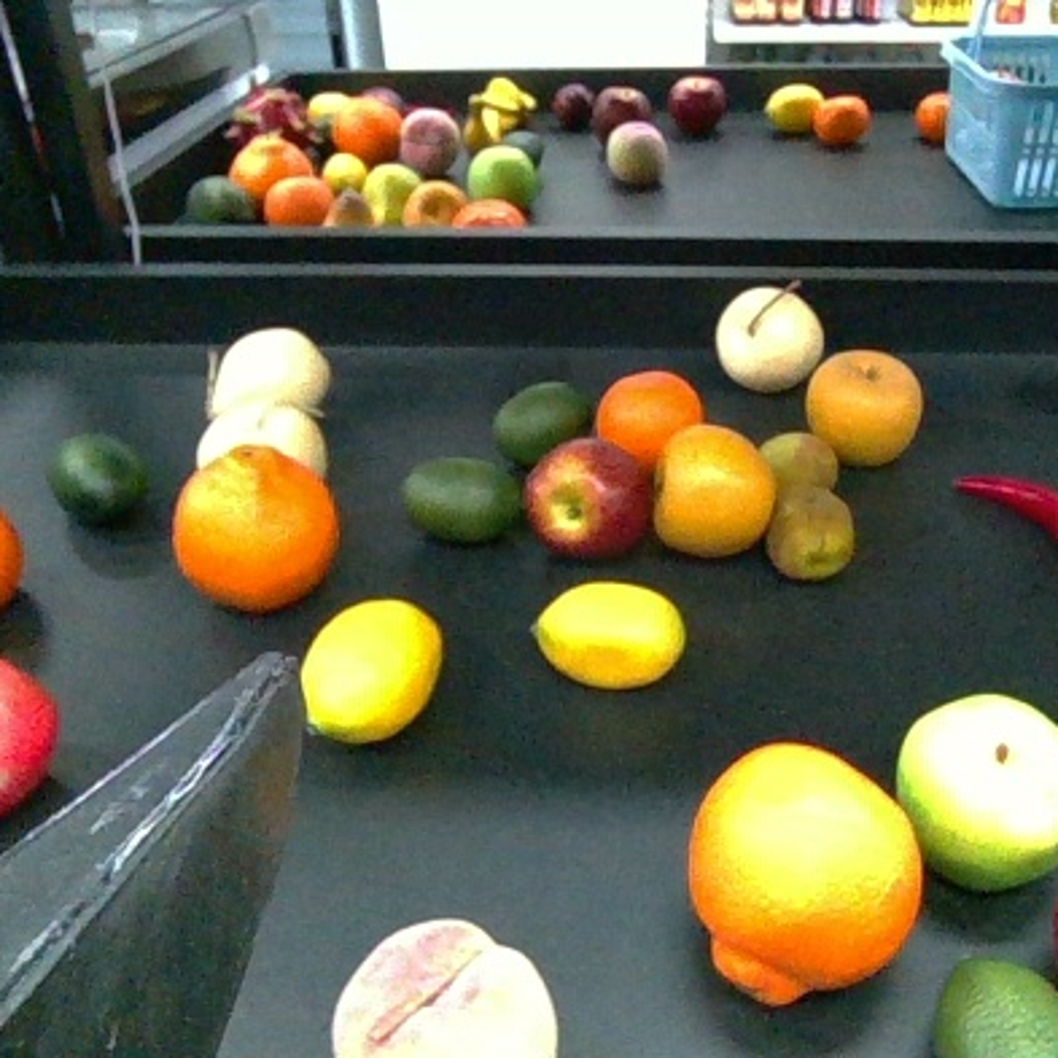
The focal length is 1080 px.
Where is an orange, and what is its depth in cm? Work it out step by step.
Position in the image: (808, 873)
Opposite edges: (766, 747), (838, 987)
Apparent span = sqrt((838 - 766)^2 + (987 - 747)^2) = 251 px
Real span ≈ 10.1 cm
Depth = focal length * real span / apparent span = 1080 * 10.1 / 251 = 43.5 cm
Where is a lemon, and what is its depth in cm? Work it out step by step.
Position in the image: (370, 666)
Opposite edges: (371, 601), (371, 741)
Apparent span = 741 - 601 = 140 px
Real span ≈ 8.2 cm
Depth = focal length * real span / apparent span = 1080 * 8.2 / 140 = 63.3 cm
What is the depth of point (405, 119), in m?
1.55
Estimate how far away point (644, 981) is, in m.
0.48
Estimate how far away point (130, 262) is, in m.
1.19
